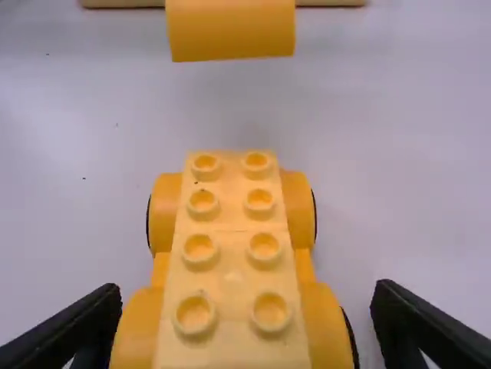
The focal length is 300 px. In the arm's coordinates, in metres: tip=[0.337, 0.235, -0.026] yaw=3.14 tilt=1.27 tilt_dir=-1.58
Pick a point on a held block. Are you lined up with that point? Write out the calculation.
Held block: pixel (232, 288)
Spot straight below the gripper: (248, 298)
Error right in the picture ≈ -0.004 m
Error up in the picture ≈ -0.011 m, ignoring height (the point only appears above the landing spot because of the viewpoint)
Picture right, in the arm's axes = (cos(yaw), sin(yaw)) = (cos(3.14), sin(3.14)) = (-1.000, 0.002)
Picture up, in the arm's axes = (-sin(yaw), cos(yaw)) = (-0.002, -1.000)
Move = error right × picture right + error up × picture up = -0.004 × (-1.000, 0.002) + (-0.011) × (-0.002, -1.000) = (0.004, 0.011) m
Goal = tip + move = (0.337, 0.235) + (0.004, 0.011) = (0.341, 0.246) m
Length of the move = √(0.004² + 0.011²) = 0.012 m
Lined up (within 0.02 m)? 0.012 < 0.02, so yes
